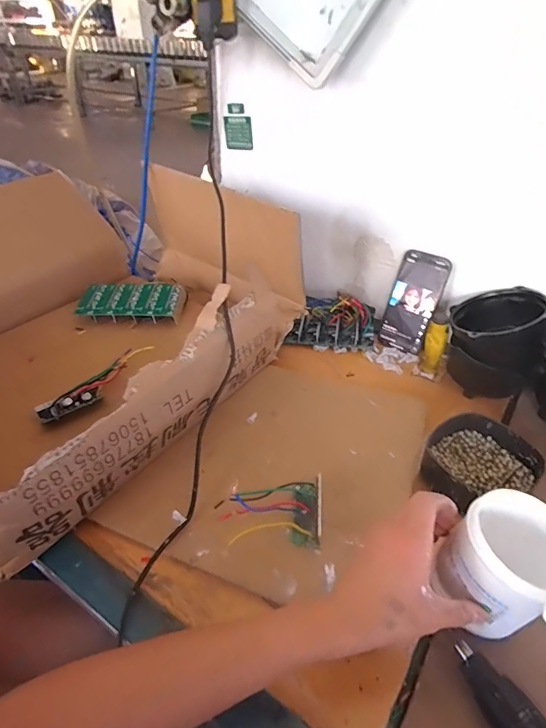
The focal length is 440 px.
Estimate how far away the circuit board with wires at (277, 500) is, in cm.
49.0
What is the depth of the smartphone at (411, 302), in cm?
73.2
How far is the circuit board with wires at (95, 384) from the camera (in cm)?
57.9
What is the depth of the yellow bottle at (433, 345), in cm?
67.7
